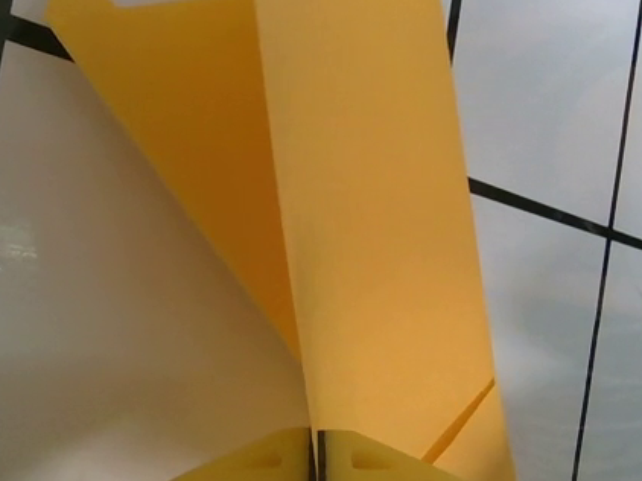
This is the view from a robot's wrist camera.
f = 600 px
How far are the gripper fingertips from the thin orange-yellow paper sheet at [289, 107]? About 6.6 centimeters from the thin orange-yellow paper sheet at [289, 107].
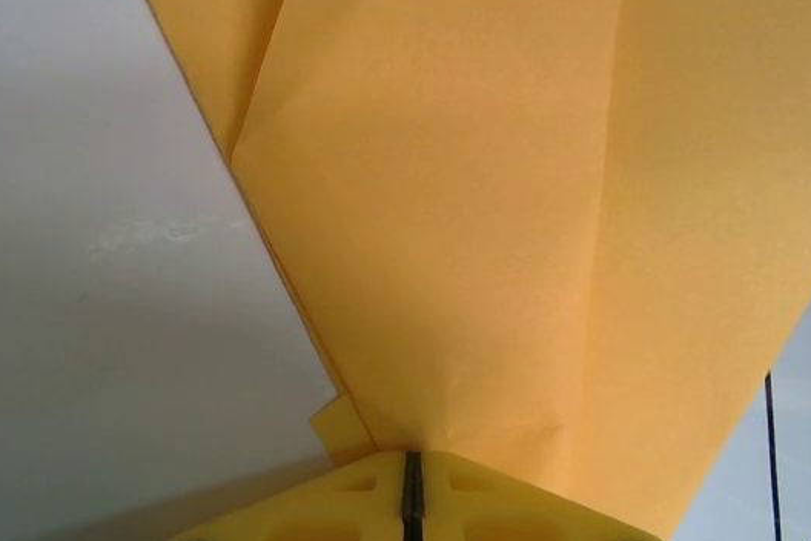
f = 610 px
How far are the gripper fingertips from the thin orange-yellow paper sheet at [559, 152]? About 5.5 centimeters from the thin orange-yellow paper sheet at [559, 152].
